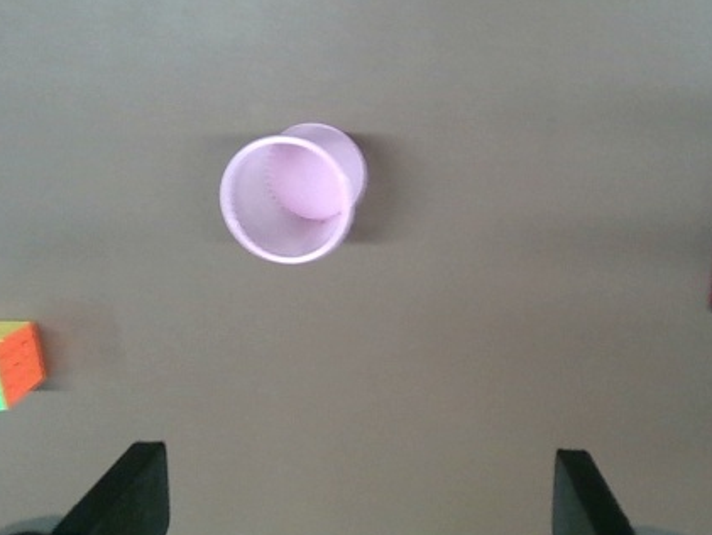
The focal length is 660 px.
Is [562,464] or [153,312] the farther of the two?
[153,312]

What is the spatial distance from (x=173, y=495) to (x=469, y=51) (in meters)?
0.508

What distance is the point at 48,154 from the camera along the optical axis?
1.882ft

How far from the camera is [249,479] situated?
0.655 m

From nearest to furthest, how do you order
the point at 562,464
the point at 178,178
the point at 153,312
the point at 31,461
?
the point at 562,464, the point at 178,178, the point at 153,312, the point at 31,461

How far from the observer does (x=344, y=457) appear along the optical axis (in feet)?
2.070

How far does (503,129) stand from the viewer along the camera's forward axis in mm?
509

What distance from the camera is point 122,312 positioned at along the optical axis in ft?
2.013

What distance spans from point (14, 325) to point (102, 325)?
80 mm

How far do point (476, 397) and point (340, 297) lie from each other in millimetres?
152

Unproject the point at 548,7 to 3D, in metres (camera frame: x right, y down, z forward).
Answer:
(0.145, -0.195, 0.475)

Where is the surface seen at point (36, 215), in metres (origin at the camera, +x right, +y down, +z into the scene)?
(-0.280, -0.046, 0.594)

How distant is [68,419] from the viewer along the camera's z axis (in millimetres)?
662

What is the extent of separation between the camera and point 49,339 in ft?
2.081

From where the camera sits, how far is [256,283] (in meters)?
0.585

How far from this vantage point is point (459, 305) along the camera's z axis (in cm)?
56.3

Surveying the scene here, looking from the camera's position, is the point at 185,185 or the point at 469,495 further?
the point at 469,495

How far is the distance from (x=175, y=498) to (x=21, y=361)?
199mm

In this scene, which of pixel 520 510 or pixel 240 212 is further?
pixel 520 510

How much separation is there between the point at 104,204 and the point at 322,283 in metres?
0.201

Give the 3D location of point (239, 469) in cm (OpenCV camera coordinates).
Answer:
(-11.2, 19.5, 65.3)

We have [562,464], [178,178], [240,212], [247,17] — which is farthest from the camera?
[178,178]

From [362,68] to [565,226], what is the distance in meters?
0.208
